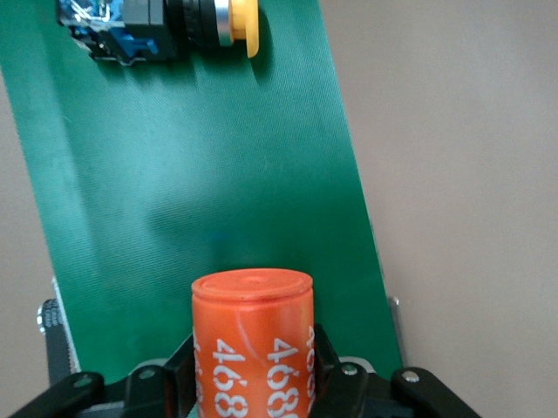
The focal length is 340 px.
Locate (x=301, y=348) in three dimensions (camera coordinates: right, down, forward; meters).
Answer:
(0.007, 0.048, 0.118)

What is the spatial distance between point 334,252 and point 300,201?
30 mm

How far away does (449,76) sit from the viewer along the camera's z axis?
0.856ft

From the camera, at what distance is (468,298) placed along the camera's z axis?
26.1cm

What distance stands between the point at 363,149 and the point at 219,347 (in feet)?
0.604

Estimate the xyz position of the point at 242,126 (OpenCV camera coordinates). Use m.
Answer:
(-0.019, -0.041, 0.161)

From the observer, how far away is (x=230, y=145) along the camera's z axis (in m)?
0.161

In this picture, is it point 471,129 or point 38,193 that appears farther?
point 471,129

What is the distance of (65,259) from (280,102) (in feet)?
0.402

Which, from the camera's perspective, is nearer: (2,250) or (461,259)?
(2,250)

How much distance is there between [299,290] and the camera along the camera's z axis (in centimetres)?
11.8

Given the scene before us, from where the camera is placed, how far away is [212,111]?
0.523ft

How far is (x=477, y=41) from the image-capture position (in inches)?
10.43

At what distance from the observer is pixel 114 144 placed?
0.154m

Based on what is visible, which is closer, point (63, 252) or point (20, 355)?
point (63, 252)

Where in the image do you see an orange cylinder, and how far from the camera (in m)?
(253, 344), 0.109 m

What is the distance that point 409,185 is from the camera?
0.834 ft

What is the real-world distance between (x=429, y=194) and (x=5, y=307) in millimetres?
297
